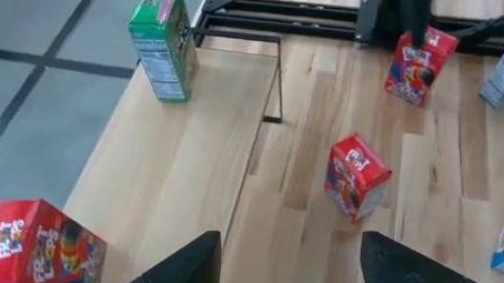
To move the green box at pixel 158,27 farther from the frame's centre, would a right or left pan of the camera help? -> right
Would the green box at pixel 158,27 survive a crop that discards the left half of the image? -> no
